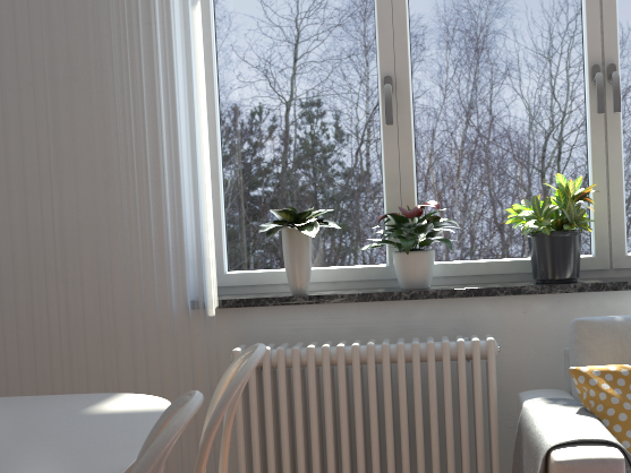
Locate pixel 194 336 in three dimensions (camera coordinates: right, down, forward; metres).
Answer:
(-0.41, 0.35, 3.47)

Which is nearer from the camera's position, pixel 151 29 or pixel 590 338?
pixel 590 338

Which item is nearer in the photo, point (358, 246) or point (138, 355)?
point (138, 355)

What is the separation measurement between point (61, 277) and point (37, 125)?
531mm

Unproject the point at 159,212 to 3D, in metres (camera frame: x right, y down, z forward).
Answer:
(-0.53, -0.08, 3.48)

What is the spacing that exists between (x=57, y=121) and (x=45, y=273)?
522 mm

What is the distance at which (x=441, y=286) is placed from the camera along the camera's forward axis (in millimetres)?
3580

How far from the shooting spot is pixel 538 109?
12.1 feet

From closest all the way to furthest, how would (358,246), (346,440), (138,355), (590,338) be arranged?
(590,338)
(346,440)
(138,355)
(358,246)

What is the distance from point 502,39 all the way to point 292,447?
5.44ft

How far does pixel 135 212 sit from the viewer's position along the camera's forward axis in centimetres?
351

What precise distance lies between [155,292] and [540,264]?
1338mm

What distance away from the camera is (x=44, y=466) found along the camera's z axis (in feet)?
5.81

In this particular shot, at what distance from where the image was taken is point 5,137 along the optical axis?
11.6ft

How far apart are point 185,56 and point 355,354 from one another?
1.17 meters

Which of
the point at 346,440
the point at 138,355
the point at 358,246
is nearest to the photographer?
the point at 346,440

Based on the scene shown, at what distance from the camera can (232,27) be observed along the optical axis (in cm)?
379

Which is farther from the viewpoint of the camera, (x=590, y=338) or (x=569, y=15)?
(x=569, y=15)

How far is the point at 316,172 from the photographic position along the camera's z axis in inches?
148

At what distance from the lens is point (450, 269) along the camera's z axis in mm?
3677

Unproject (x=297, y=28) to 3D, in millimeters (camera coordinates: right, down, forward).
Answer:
(-65, -771, 3765)

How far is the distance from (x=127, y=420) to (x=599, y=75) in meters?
2.19

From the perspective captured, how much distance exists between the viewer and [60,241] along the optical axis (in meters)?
3.55
